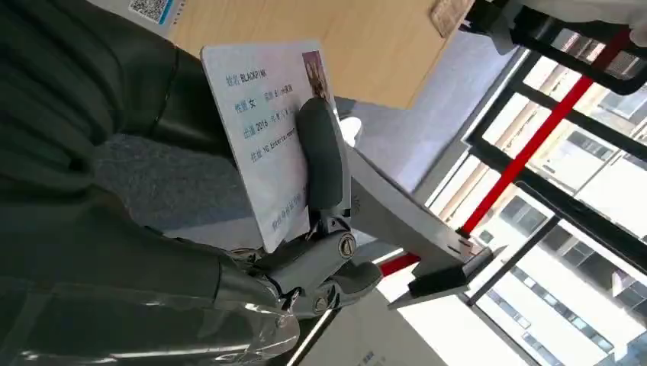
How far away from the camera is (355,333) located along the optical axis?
10.480ft

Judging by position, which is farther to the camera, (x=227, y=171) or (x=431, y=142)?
(x=431, y=142)

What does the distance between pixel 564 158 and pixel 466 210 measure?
1.016m

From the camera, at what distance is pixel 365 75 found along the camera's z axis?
1.625ft

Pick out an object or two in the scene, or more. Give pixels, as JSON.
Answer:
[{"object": "white ID card", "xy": [268, 123]}]

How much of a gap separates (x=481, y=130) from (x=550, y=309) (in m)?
1.770

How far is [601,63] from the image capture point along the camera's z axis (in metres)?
0.820

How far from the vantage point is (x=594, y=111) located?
104.04 inches

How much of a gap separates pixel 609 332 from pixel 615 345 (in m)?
0.111

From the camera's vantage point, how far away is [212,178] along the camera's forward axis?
1.473 metres

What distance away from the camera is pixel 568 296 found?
2.900m

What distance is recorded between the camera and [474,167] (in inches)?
134.00

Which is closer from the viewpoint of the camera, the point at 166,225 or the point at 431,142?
the point at 166,225

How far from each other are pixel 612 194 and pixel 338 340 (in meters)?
2.741

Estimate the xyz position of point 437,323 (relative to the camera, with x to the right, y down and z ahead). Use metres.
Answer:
(1.038, 1.266, 3.002)

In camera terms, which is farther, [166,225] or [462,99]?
[462,99]

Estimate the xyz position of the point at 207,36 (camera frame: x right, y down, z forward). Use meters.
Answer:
(-0.106, -0.136, 0.299)

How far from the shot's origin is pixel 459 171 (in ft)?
11.295
